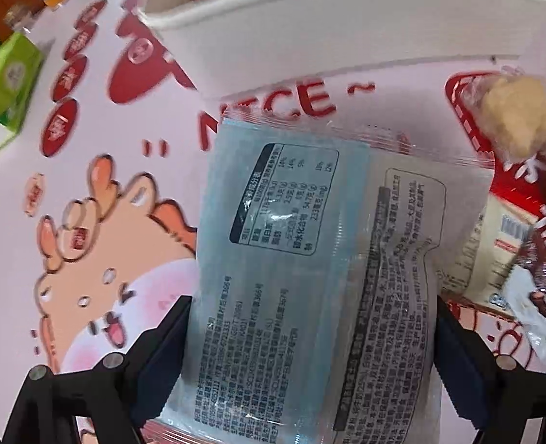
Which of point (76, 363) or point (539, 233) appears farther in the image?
point (76, 363)

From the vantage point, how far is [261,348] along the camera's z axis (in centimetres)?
8.9

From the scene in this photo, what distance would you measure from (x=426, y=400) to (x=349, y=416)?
0.028 m

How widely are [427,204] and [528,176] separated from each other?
13.3cm

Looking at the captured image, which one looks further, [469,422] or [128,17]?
[128,17]

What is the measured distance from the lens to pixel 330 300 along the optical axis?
0.091m

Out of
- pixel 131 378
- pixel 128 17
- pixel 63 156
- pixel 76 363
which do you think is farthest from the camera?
pixel 128 17

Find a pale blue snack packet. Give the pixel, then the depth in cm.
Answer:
(308, 279), 9.5 cm

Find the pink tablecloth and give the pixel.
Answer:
[114, 182]

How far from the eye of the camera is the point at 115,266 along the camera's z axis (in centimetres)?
18.0

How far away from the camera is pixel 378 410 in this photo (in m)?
0.077

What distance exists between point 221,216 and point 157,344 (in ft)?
0.164

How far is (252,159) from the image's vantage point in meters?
0.114

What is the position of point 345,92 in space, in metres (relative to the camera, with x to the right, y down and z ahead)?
(0.048, -0.088, 0.185)

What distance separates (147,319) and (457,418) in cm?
20.2

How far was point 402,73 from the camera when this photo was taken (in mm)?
183

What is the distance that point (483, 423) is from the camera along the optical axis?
48mm

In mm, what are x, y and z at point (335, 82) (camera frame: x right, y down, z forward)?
(42, -97, 188)

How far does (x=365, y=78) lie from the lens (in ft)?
0.608
